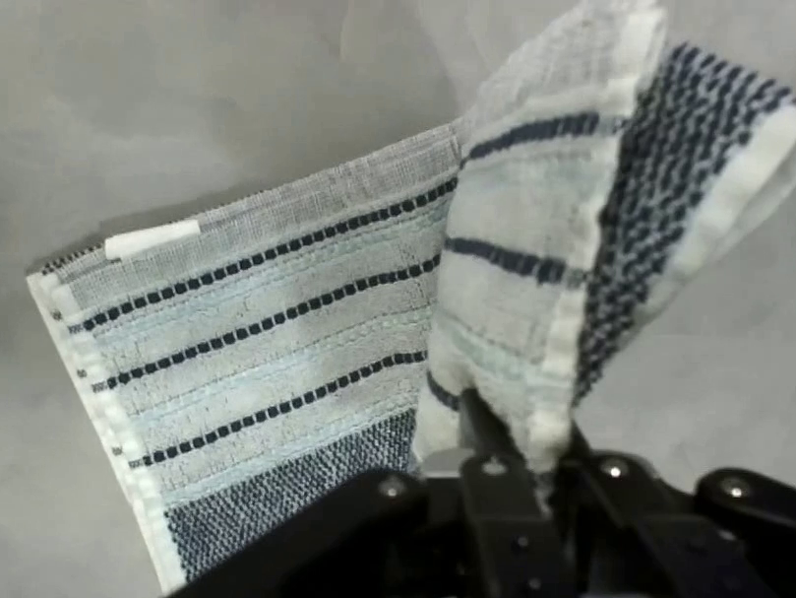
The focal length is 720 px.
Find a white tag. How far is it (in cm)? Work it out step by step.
Pixel: (153, 238)
Opposite edges: (105, 251), (198, 221)
Size in pixels = sqrt((198 - 105)^2 + (251 - 221)^2) = 98 px
True size: about 4.1 cm
Depth = focal length * true size / size in pixels = 720 * 4.1 / 98 = 30.1 cm
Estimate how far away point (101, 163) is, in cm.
30.8
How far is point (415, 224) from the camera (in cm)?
35.1
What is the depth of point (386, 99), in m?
0.339
